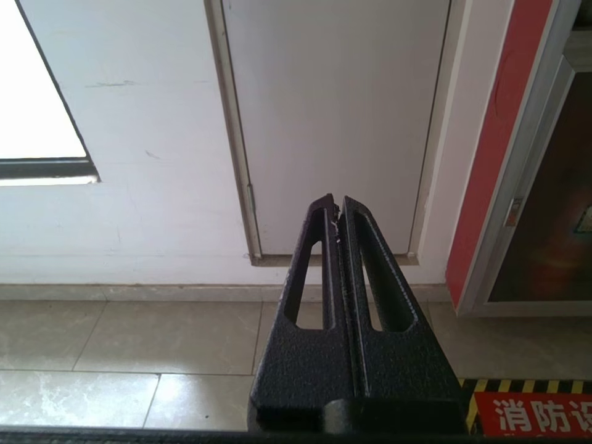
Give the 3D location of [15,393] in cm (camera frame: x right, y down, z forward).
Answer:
(-89.2, 54.4, 126.3)

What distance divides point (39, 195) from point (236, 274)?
0.652m

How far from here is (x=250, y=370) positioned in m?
1.282

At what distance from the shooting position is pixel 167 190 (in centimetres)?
117.4

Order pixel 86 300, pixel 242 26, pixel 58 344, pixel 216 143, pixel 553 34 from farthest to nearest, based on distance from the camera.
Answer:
pixel 86 300 > pixel 58 344 > pixel 216 143 > pixel 242 26 > pixel 553 34

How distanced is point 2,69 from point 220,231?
707 millimetres

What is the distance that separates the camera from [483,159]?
97.7 cm

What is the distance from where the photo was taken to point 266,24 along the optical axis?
2.929ft

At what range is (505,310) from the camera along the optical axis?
1173 mm

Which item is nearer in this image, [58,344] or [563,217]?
[563,217]

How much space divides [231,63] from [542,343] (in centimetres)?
123.9

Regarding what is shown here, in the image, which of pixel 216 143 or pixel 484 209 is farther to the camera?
pixel 216 143

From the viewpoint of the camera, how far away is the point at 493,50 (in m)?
0.866

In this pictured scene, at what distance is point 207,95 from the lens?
0.977 meters

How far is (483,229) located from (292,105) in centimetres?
56.5

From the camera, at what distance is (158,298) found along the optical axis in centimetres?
148.5

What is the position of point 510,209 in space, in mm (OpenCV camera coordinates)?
(495, -28, 916)

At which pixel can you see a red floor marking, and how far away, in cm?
(572, 415), 107.4 cm
